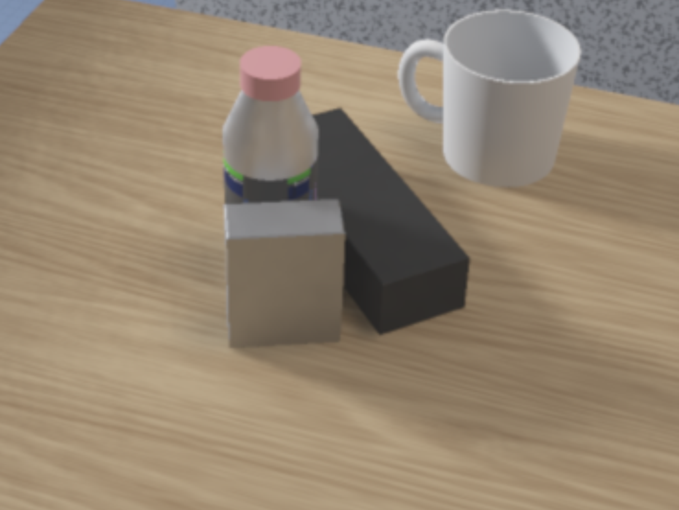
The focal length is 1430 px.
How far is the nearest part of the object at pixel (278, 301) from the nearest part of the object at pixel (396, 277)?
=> 11 millimeters
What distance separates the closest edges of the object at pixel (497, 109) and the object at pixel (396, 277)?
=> 43 millimeters
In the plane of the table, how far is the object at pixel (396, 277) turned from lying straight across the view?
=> 64°
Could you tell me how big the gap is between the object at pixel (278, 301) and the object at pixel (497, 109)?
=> 134 millimeters
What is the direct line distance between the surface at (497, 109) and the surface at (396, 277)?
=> 136 millimeters
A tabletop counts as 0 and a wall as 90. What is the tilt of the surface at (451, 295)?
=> 90°
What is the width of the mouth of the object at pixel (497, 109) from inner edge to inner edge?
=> 76 millimeters
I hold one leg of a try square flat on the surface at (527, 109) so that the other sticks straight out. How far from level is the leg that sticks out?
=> 4°
